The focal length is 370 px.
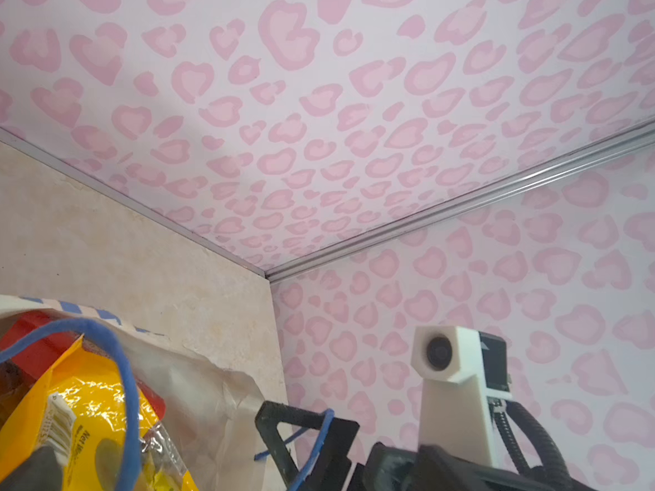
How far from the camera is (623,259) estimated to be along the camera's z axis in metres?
0.87

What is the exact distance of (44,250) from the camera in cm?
42.7

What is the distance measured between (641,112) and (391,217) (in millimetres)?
466

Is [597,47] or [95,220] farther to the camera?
[597,47]

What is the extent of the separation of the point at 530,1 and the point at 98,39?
1.801 ft

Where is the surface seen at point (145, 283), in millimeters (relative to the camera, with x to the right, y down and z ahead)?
(-311, 61, 587)

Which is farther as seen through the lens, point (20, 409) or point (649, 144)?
point (649, 144)

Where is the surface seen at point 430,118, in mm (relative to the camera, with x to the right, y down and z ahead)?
(165, -203, 710)

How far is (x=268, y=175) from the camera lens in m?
0.71

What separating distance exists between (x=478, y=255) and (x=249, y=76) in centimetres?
65.9

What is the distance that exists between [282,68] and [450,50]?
241mm

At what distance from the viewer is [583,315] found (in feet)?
2.83

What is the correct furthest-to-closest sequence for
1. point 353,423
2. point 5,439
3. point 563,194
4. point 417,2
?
point 563,194
point 417,2
point 353,423
point 5,439

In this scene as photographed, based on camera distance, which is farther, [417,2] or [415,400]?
[415,400]

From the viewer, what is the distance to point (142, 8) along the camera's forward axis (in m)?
0.39

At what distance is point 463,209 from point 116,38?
801mm

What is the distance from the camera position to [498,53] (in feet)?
2.05

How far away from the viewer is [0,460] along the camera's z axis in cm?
14.0

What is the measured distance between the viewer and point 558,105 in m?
0.78

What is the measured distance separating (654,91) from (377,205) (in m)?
0.49

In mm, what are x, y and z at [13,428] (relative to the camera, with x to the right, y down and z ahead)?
(-154, 85, 153)

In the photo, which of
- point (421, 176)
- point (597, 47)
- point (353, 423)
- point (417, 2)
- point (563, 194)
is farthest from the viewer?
point (563, 194)

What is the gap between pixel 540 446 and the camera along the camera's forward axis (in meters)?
0.24
